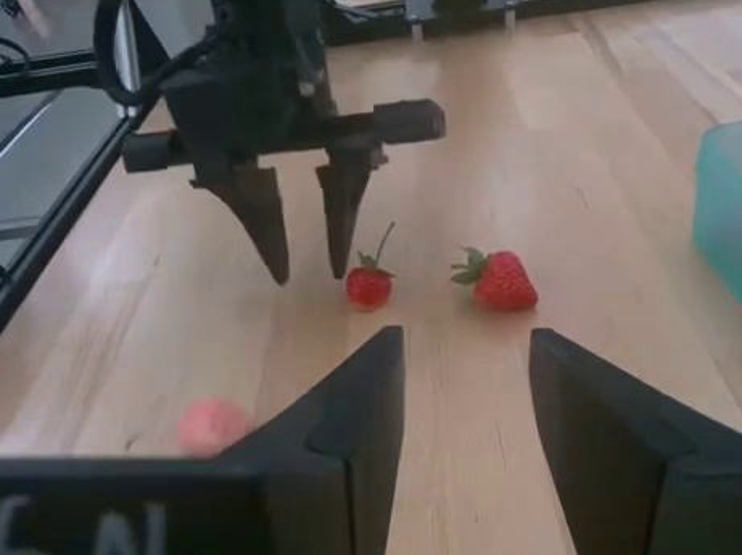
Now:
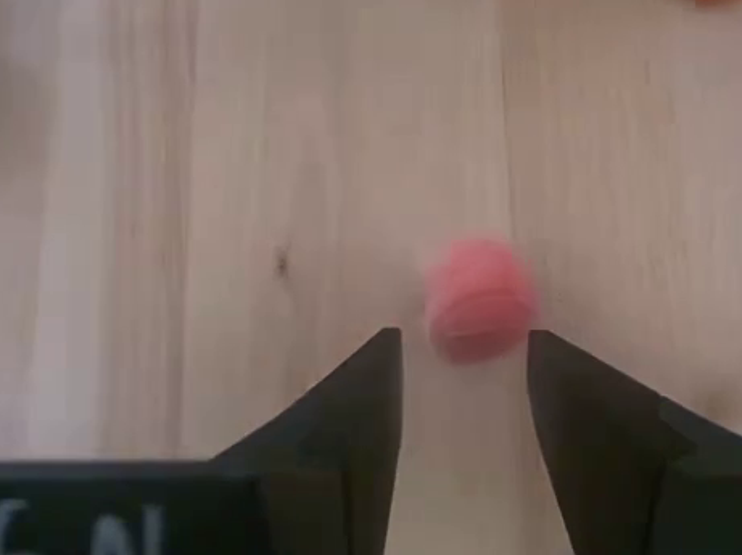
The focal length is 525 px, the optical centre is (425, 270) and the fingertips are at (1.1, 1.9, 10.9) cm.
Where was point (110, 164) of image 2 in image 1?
[56, 401]
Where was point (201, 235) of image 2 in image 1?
[89, 434]
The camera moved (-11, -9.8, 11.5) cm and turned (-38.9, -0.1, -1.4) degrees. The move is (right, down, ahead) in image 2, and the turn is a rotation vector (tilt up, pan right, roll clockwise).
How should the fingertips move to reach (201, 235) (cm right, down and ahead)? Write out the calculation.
Same point in image 1: (89, 434)
Lens distortion: small
Corrected for the turn = (89, 434) rotated by (38.9, 0.1, 1.4) degrees = (80, 54)
Shift in y = 54 - 235 = -181 px
Pixels from centre = 54 - 270 = -216 px
Depth = (focal length * move down - pixels from centre * move ahead) / shift = (525 * (-9.8) - (-216) * 11.5) / (-181) = (-5145 - (-2484)) / (-181) = -2661 / (-181) = 14.7 cm
Right of the camera = (x - centre x) * depth / focal length = (201 - 425) * 14.7 / 525 = -6.3 cm
Down from the camera = (y - centre y) * depth / focal length = (235 - 270) * 14.7 / 525 = -1.0 cm
Offset = (right, down, depth) - fingertips = (-6.3, -1.0, 14.7) - (1.1, 1.9, 10.9) = (-7.4, -2.9, 3.8) cm
Would the fingertips close on that exact spot? no
